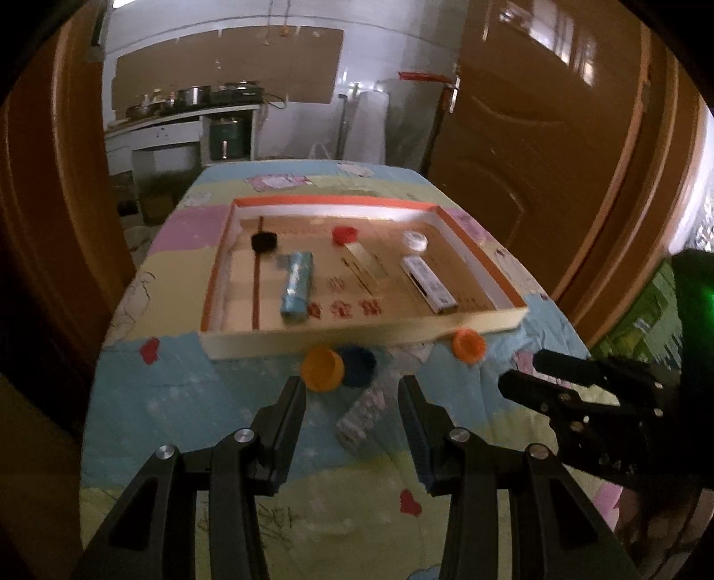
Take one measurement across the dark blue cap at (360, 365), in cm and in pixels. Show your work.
Physical size ≈ 2.4 cm
Endpoints: (344, 369), (376, 362)
Apparent size = √((376 − 344)² + (369 − 362)²) = 33 px
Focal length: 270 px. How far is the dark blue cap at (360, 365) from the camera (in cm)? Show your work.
Distance = focal length × physical size ÷ apparent size = 270 × 2.4 ÷ 33 = 19.6 cm
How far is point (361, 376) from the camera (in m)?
0.186
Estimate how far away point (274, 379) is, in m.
0.184
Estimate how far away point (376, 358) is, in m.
0.209
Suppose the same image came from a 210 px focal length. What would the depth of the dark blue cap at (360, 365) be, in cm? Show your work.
Distance = focal length × physical size ÷ apparent size = 210 × 2.4 ÷ 33 = 15.3 cm
